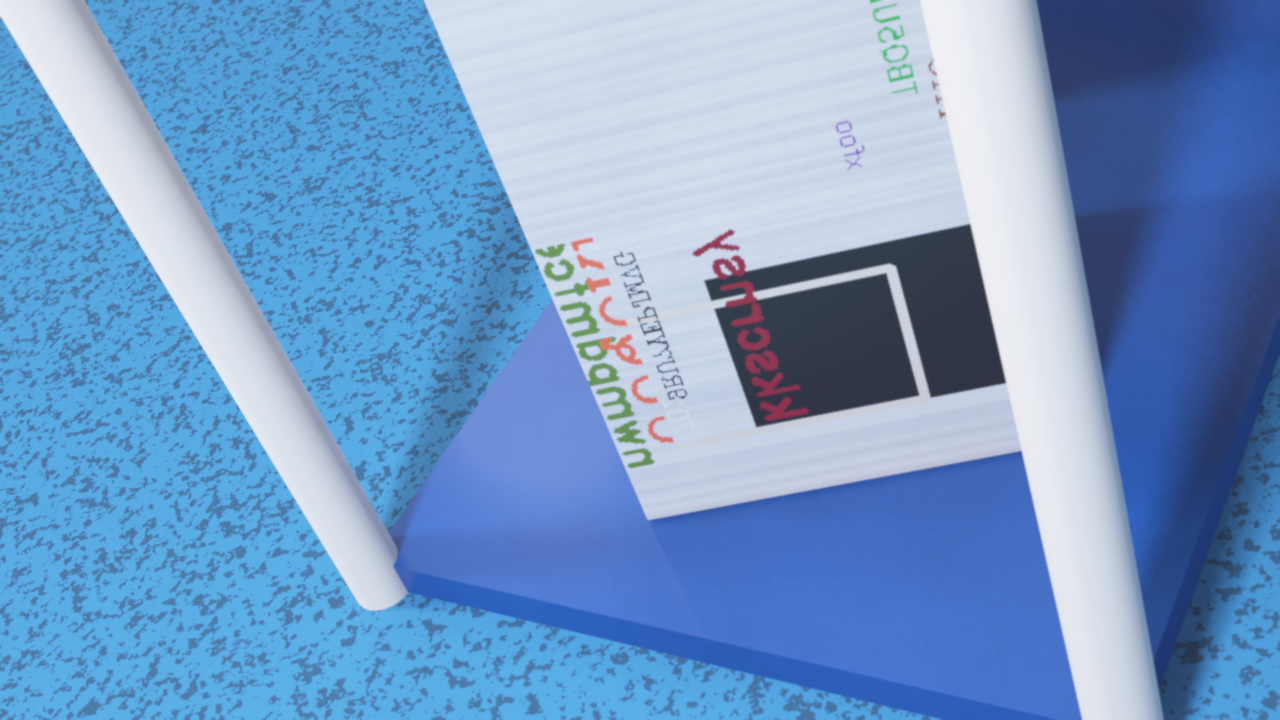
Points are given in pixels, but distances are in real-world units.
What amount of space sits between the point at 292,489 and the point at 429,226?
0.418 ft

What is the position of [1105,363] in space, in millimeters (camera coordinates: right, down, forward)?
(88, 1, 351)

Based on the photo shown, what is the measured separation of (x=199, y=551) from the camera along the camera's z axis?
0.400m

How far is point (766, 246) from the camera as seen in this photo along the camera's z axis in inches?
12.18

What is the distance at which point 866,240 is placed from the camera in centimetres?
30.8

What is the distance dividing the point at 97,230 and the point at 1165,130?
0.282m

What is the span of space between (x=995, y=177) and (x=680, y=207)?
0.098m

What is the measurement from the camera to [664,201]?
0.304 metres

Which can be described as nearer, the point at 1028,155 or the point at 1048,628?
the point at 1028,155

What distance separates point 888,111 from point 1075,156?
120 millimetres

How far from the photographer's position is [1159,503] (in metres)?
0.324

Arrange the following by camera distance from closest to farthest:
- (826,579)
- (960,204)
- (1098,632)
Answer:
(1098,632), (960,204), (826,579)

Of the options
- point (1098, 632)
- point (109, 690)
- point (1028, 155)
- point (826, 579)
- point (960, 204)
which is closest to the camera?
point (1028, 155)

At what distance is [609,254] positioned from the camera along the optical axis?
0.311 m

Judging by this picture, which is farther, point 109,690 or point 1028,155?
point 109,690

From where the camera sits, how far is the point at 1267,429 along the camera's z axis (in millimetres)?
339

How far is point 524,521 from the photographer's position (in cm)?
36.6

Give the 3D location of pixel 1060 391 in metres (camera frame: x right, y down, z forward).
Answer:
(0.053, 0.004, 0.235)

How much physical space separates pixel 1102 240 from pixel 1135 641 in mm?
127

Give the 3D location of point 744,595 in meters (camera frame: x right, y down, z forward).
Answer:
(0.019, 0.042, 0.336)

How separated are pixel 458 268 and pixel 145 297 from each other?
88 mm

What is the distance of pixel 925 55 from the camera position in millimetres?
284
